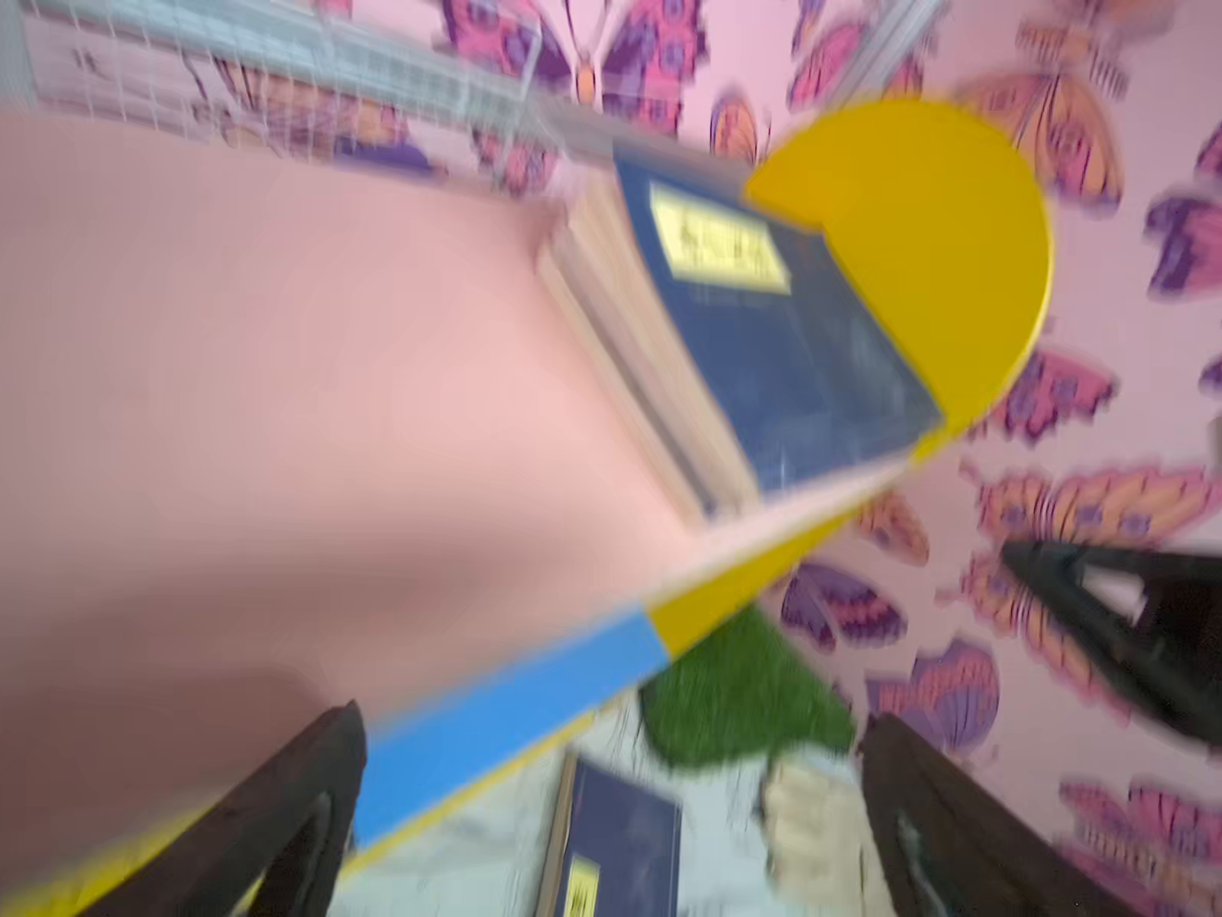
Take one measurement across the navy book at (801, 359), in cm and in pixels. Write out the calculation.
Physical size ≈ 12.6 cm
Endpoints: (712, 189), (857, 465)
Size in the image = √((857 - 712)² + (465 - 189)²) = 312 px
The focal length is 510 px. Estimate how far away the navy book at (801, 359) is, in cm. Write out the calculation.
Depth = focal length × physical size / size in the image = 510 × 12.6 / 312 = 20.6 cm
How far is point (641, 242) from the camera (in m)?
0.180
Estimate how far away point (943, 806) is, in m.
0.079
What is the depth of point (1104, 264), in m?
0.473
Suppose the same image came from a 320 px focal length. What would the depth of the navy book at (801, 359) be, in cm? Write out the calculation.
Depth = focal length × physical size / size in the image = 320 × 12.6 / 312 = 12.9 cm
